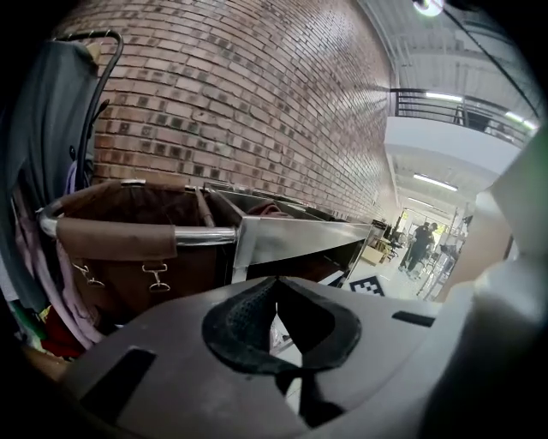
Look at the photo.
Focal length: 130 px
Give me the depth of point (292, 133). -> 73.6 cm.
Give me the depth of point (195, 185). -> 53.5 cm.
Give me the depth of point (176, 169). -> 46.3 cm.
